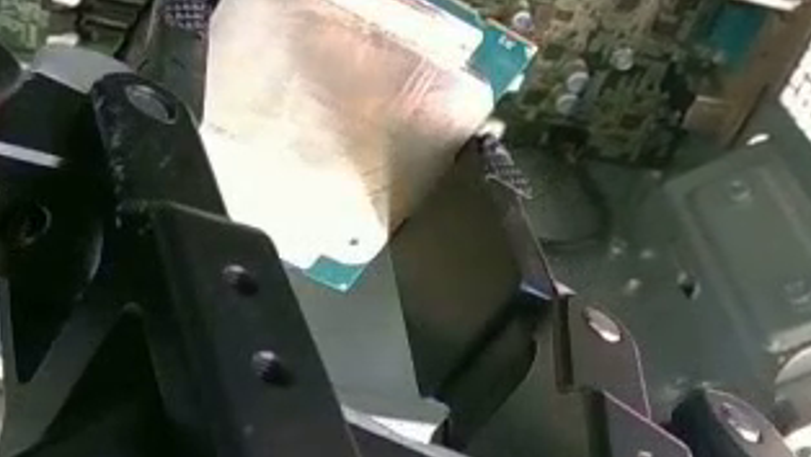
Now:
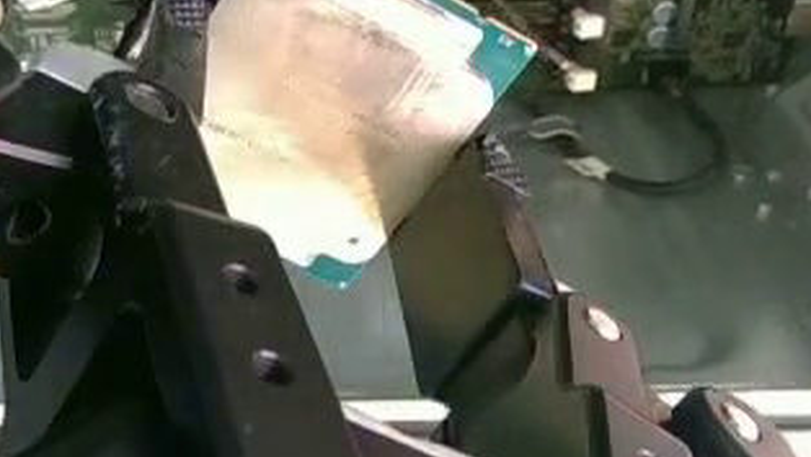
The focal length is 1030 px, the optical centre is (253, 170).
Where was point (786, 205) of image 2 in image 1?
[654, 283]
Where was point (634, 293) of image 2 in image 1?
hidden
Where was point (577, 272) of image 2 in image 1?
hidden
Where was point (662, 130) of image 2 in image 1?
[552, 192]
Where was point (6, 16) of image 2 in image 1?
out of view
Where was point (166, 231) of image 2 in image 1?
on the gripper
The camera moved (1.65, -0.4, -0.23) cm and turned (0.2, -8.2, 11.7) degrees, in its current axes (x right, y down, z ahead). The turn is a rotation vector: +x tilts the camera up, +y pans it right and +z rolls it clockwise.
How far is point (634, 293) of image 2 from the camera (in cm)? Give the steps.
In image 1: hidden, so can't triangulate
Depth ≈ 28.0 cm
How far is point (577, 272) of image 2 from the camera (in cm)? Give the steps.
In image 1: hidden, so can't triangulate
Depth ≈ 28.9 cm
